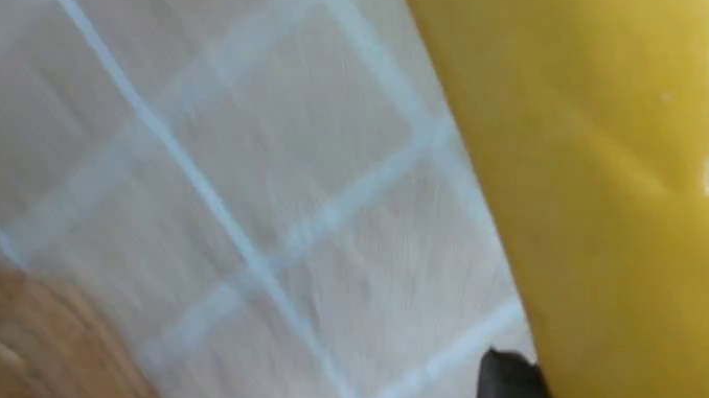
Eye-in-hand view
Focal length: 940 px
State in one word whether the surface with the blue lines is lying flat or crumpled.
Flat
Camera distance of the spot at 318,9? I need it in cm.
20.6cm
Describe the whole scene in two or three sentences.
This is a blurry close-up of a pale greyish surface crossed by light blue lines in a grid pattern. A large, smooth, shiny yellow object fills the right side, with a small dark shape beside it at the bottom edge. Part of a brown, wooden-looking object with a curved edge shows in the bottom-left corner.
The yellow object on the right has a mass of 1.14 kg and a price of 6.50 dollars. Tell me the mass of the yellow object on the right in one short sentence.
The yellow object has a mass of 1.14 kg.
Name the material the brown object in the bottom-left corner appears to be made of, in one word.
Wood
